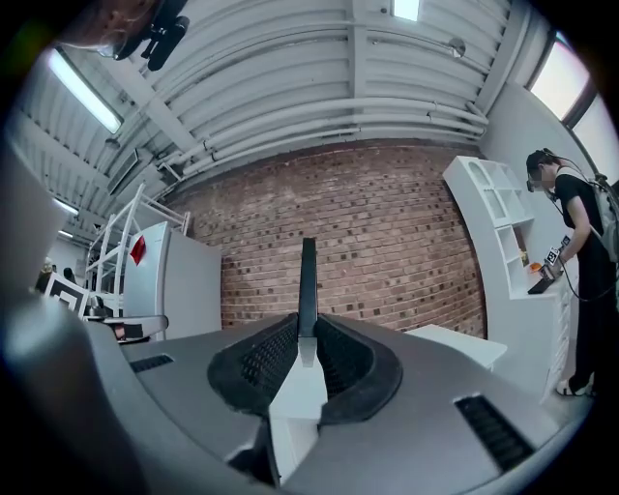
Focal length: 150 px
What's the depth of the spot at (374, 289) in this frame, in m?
0.919
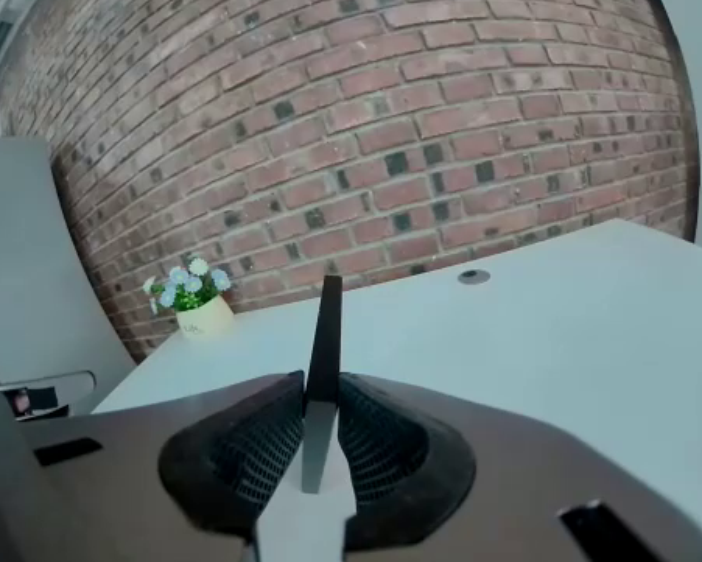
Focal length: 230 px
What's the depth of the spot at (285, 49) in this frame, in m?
0.329
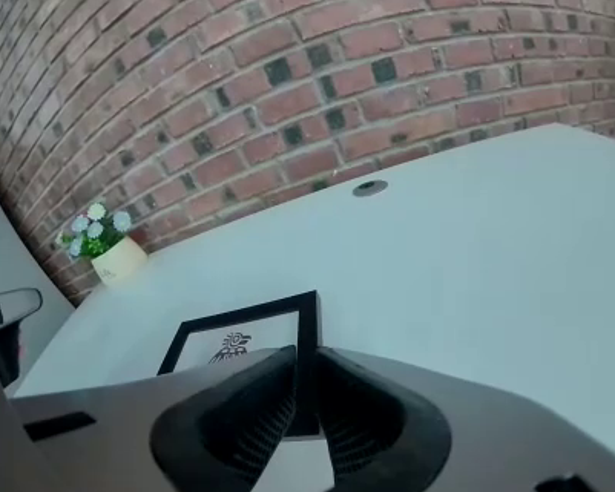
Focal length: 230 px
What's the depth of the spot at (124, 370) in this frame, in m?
0.222
